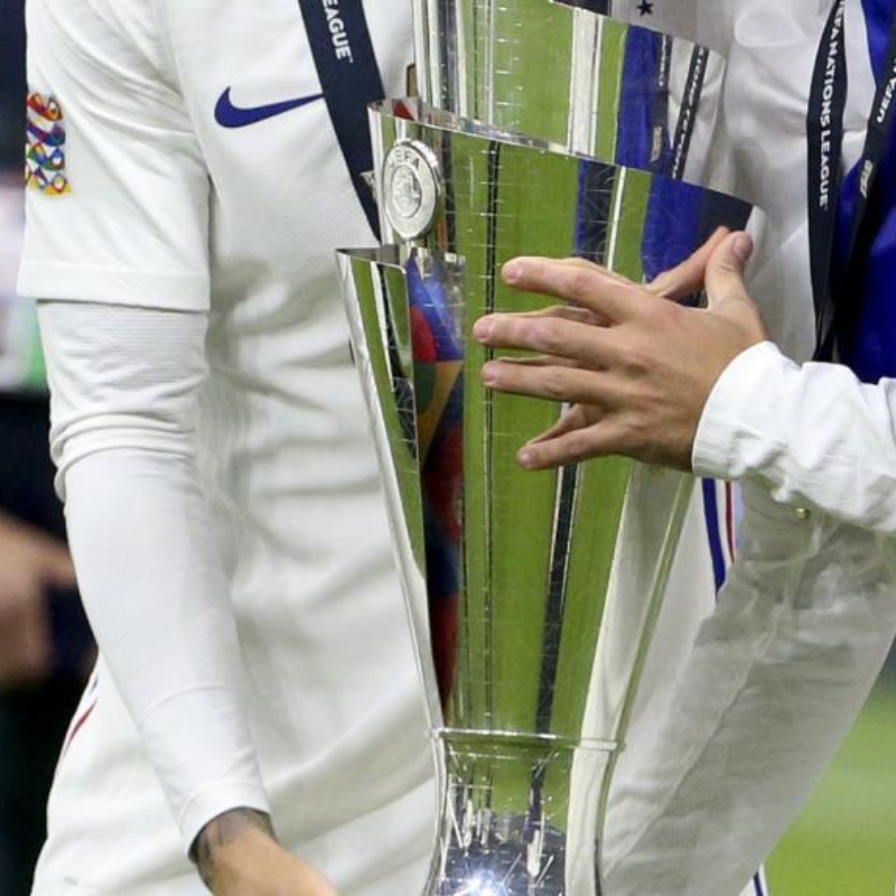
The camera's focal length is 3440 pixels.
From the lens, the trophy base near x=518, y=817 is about 1.64 m away.
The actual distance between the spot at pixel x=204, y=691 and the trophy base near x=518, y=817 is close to 0.22 m.
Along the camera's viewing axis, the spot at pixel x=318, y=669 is 1.88 m out.
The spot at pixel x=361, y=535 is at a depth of 1.87 m.
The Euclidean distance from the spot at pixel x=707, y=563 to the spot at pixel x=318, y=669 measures 0.24 m.
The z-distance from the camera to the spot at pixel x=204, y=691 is 1.78 m.
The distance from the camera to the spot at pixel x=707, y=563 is 1.98 m.
